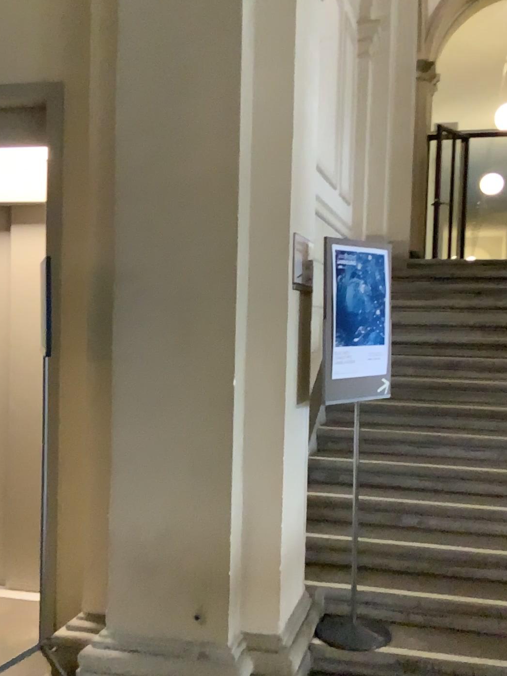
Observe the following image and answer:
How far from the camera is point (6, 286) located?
4.42 metres

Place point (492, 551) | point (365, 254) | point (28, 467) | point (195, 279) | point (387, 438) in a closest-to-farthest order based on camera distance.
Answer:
point (195, 279) → point (365, 254) → point (492, 551) → point (28, 467) → point (387, 438)

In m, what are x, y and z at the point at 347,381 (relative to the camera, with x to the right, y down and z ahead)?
(0.42, 0.19, 3.47)

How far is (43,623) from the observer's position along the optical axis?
376 centimetres

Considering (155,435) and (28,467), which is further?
(28,467)

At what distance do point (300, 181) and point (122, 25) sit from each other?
989mm

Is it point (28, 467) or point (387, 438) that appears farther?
point (387, 438)

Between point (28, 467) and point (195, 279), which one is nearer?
point (195, 279)

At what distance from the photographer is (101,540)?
11.1ft

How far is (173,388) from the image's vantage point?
124 inches

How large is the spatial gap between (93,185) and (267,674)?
7.35 ft

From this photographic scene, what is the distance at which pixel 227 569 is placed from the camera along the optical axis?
3.09 m

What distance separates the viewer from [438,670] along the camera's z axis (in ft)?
10.7

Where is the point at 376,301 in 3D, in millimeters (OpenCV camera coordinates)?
(583, -174, 3634)

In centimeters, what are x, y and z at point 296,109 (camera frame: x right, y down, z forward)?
(18, -95, 319)

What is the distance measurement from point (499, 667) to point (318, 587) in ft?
3.14

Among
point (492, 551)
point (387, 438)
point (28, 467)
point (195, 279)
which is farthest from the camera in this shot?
point (387, 438)

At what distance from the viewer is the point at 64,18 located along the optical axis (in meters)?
3.71

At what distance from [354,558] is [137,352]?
5.48 ft

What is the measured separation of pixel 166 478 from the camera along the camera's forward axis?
317cm

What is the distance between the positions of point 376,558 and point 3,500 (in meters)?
2.15

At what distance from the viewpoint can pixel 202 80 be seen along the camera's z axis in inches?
122

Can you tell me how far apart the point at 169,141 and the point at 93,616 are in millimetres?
2067
